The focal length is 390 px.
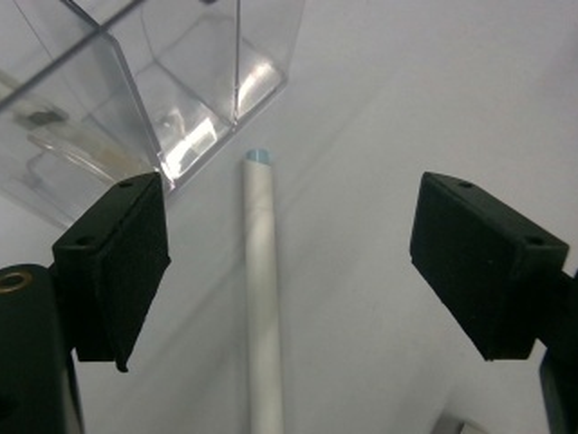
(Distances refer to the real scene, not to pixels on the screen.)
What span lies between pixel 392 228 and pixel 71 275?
0.482 feet

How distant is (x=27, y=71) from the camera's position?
18.6 cm

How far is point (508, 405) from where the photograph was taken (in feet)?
0.56

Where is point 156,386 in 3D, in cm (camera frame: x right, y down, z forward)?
(-5.3, 6.8, 15.3)

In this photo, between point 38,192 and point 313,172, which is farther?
point 313,172

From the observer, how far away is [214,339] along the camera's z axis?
0.530 feet

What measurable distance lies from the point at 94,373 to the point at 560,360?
153 millimetres

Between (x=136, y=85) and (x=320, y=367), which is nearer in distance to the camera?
(x=136, y=85)

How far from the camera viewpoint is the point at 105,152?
116 millimetres

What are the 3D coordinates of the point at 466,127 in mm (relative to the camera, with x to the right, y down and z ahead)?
(91, -46, 207)

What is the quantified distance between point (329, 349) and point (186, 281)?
0.07 meters

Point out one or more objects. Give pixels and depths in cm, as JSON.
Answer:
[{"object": "stick", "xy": [264, 299], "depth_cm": 16.2}, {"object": "organiser", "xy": [105, 100], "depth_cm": 9.7}]

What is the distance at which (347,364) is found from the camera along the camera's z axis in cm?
16.6

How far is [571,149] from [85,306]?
0.777ft

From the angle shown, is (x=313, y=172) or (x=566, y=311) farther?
(x=313, y=172)

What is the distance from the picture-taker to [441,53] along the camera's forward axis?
21.9cm

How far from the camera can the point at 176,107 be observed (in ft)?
0.43

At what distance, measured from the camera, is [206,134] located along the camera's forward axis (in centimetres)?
17.0
